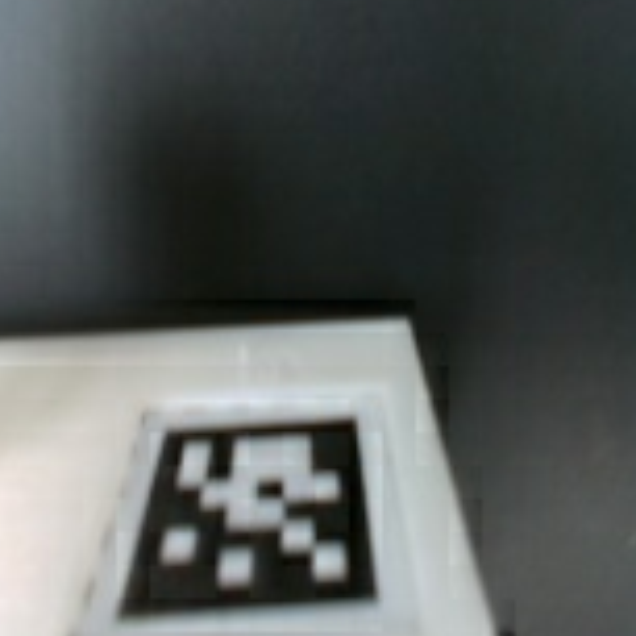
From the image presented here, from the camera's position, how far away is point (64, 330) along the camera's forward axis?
3.69 inches

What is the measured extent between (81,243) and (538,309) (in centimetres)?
6.5

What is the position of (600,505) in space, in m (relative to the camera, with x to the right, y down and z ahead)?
(0.043, 0.016, 0.100)

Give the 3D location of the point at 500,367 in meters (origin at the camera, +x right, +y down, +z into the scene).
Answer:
(0.027, 0.004, 0.096)

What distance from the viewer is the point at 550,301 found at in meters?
0.094

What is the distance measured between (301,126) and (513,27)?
29mm

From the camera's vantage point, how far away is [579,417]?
98 mm

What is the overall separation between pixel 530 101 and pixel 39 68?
0.065 meters

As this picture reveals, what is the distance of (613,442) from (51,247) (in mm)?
83

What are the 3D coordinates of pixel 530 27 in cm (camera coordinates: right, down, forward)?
(2.8, -2.2, 8.7)

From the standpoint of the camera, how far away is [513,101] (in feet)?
0.293

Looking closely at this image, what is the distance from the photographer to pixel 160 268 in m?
0.092

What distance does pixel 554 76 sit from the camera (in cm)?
8.9

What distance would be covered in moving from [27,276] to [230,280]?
1.11 inches

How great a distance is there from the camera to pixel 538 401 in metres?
0.097

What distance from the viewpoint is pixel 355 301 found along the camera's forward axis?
93 mm

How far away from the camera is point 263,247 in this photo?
92 mm
